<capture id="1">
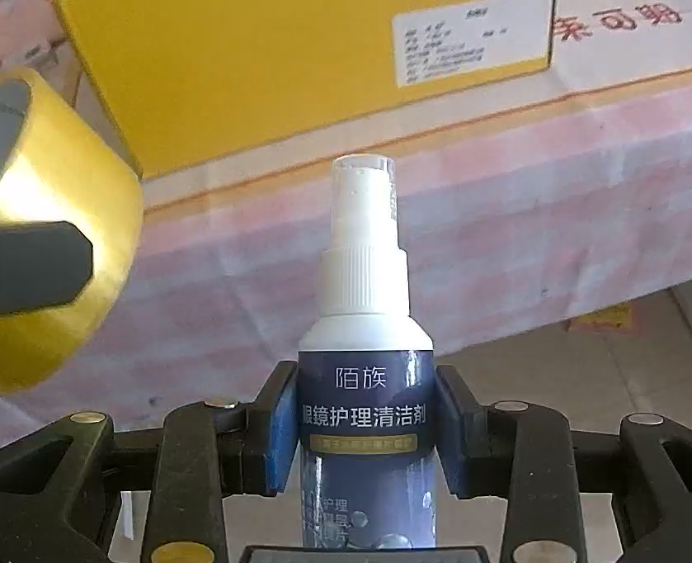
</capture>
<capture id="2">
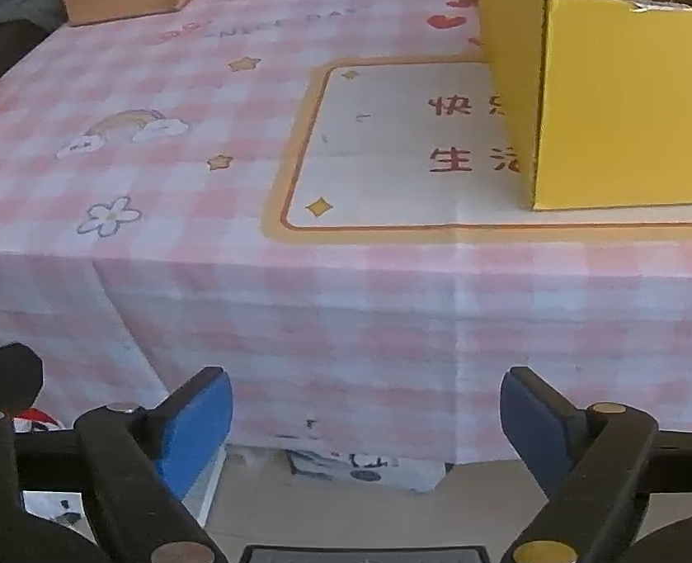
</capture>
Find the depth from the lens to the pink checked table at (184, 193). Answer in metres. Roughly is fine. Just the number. 0.36
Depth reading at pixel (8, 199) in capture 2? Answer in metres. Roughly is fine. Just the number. 0.38
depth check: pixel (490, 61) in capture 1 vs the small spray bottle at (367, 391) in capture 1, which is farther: pixel (490, 61) in capture 1
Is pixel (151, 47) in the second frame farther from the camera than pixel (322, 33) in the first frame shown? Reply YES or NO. YES
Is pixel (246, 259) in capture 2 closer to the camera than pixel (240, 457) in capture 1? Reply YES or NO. NO
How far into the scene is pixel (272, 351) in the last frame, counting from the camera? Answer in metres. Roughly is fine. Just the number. 0.35
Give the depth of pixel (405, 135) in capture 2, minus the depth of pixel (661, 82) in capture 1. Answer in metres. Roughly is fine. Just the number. 0.06
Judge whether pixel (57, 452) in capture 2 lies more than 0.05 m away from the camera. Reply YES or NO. YES
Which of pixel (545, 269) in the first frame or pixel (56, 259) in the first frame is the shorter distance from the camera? pixel (56, 259) in the first frame
